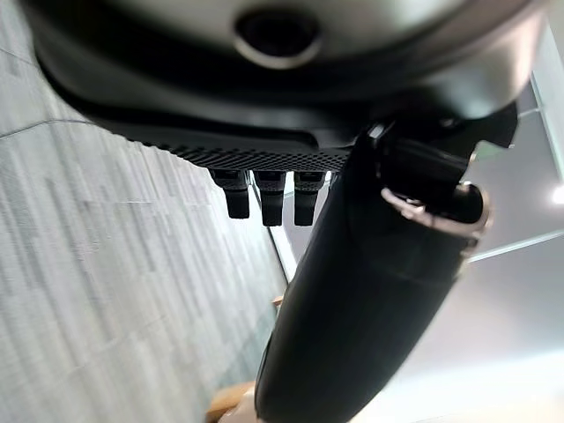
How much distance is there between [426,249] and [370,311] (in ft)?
0.08

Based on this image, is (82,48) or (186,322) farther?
(186,322)

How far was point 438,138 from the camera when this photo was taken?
74 mm

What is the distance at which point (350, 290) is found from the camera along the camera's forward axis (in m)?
0.08

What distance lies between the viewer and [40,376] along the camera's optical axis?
590mm

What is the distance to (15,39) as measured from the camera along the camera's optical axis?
74.8cm

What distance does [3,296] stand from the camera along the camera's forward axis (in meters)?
0.57

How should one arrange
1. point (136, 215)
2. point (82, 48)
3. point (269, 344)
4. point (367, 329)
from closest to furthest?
1. point (82, 48)
2. point (367, 329)
3. point (269, 344)
4. point (136, 215)

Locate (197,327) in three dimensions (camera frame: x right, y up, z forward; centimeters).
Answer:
(-42.1, -45.8, 116.0)

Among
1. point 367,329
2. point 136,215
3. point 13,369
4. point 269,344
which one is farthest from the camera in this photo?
point 136,215

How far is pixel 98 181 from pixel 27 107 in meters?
0.26

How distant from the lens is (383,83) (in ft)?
0.21

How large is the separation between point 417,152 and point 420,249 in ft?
0.09

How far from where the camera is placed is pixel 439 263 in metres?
0.07

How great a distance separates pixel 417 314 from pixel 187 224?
1.37 meters

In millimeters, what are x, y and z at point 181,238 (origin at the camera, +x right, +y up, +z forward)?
(-528, -77, 1240)

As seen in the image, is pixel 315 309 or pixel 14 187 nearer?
pixel 315 309

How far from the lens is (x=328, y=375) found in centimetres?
8.9

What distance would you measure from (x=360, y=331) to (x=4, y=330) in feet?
2.67

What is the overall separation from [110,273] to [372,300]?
98.2 cm

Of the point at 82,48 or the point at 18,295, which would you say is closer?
the point at 82,48

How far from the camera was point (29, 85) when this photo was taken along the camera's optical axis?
0.76 metres

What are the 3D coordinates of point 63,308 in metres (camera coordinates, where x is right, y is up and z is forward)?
(-0.592, -0.223, 0.683)
